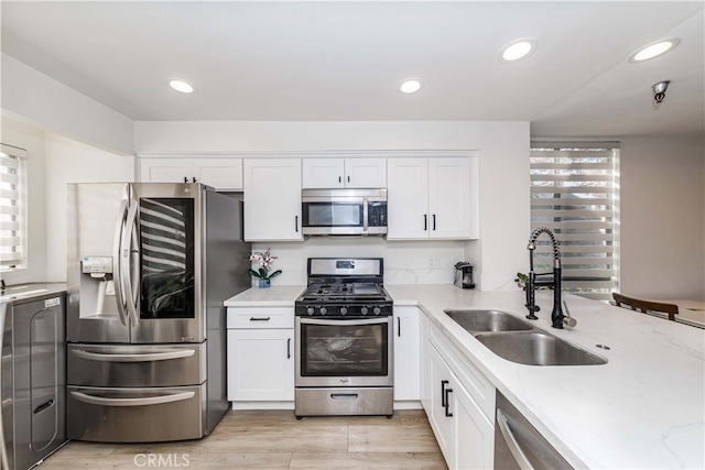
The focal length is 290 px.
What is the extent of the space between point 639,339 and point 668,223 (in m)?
2.54

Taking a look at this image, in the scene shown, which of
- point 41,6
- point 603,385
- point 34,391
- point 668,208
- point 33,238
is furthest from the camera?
point 668,208

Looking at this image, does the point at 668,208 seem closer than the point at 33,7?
No

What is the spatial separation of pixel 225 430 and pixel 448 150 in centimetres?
288

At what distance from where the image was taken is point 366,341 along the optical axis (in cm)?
223

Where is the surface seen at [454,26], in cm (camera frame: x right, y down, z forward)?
(48, -99, 138)

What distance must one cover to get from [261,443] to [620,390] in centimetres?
206

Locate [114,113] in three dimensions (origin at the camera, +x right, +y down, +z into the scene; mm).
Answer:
(-1918, -975, 2336)

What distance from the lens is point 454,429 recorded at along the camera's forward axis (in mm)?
1539

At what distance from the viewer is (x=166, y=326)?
6.47ft

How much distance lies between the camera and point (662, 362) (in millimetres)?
1131

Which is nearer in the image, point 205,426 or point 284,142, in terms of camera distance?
point 205,426

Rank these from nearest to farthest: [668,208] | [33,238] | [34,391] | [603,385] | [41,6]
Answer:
1. [603,385]
2. [41,6]
3. [34,391]
4. [33,238]
5. [668,208]

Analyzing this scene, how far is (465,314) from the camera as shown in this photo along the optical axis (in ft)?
6.58

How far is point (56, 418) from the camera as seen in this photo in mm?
1938

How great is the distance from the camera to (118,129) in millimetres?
2379

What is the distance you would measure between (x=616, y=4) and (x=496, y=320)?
175cm

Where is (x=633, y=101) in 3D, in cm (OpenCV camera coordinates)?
(214, -101, 220)

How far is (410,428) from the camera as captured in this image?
7.00ft

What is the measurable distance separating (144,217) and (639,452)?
2.49 m

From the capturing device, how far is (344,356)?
7.32 ft

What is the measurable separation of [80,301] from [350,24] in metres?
2.40

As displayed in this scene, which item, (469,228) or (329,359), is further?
(469,228)
